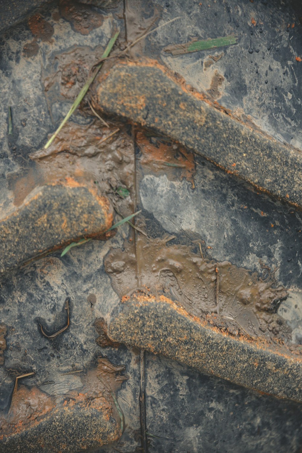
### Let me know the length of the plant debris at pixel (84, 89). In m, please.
0.120 m

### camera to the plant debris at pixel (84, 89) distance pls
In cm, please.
46.3 cm

